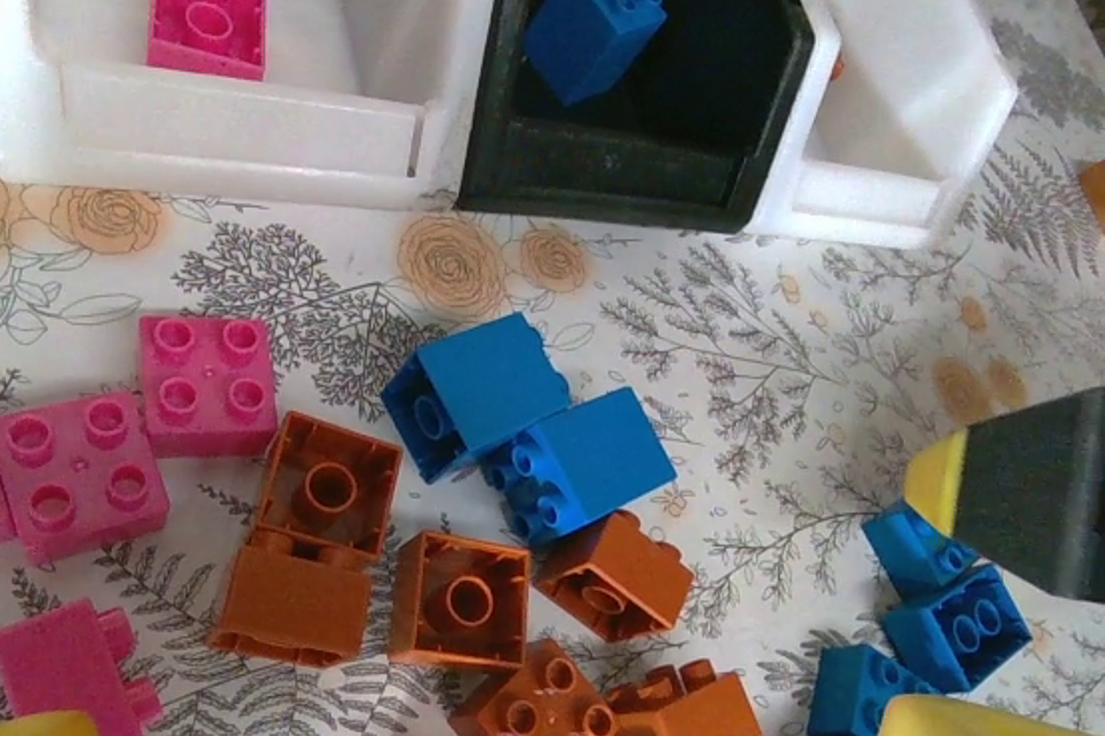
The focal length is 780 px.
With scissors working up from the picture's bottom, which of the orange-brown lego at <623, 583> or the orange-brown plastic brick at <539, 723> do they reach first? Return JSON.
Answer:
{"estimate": "the orange-brown plastic brick"}
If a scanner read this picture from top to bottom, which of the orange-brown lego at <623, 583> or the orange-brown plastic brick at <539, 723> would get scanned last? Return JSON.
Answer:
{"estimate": "the orange-brown plastic brick"}
